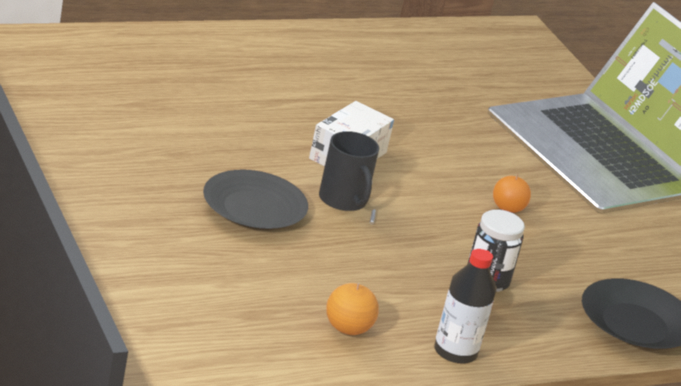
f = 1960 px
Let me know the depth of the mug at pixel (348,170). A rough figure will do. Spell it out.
Ten feet.
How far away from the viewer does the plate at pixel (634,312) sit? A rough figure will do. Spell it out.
Ten feet.
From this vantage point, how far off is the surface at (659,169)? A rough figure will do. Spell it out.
Eleven feet.
